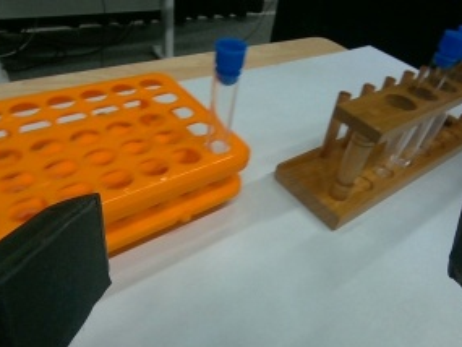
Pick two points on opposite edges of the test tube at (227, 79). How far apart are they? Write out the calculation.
Actual size ≈ 6.9 cm
Endpoints: (219, 153), (232, 37)
Size in pixels = √((232 - 219)² + (153 - 37)²) = 117 px
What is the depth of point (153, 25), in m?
2.129
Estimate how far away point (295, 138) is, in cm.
33.8
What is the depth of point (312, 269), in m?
0.229
